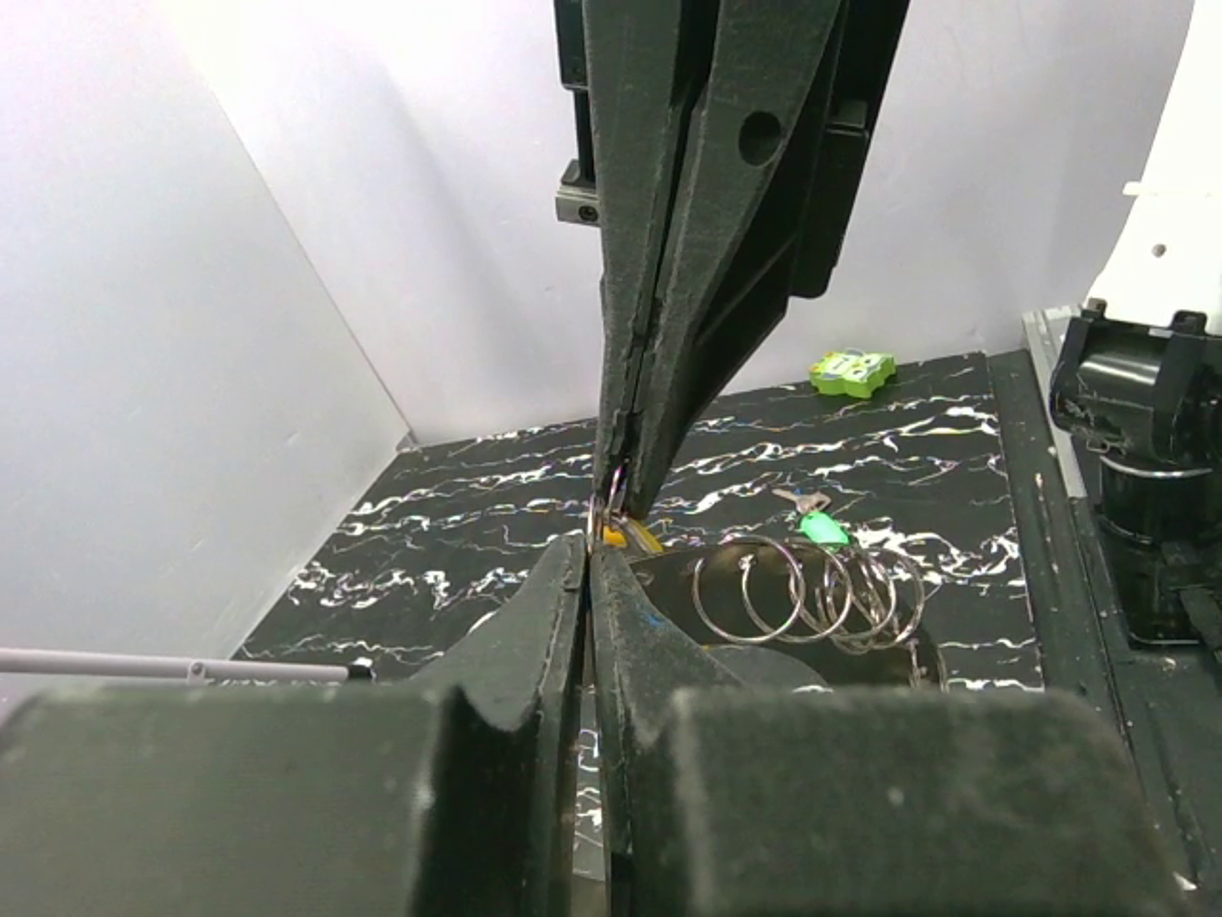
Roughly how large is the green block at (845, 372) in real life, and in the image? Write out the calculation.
Physical size ≈ 7.2 cm
Opposite edges: (812, 369), (890, 378)
Apparent size = √((890 - 812)² + (378 - 369)²) = 79 px
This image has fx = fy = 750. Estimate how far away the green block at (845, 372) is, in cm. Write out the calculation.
Depth = focal length × physical size / apparent size = 750 × 7.2 / 79 = 68.4 cm
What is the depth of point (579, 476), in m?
0.771
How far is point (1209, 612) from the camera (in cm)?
38.9
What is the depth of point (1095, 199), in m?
0.606
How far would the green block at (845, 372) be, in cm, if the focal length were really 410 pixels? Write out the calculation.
Depth = focal length × physical size / apparent size = 410 × 7.2 / 79 = 37.4 cm
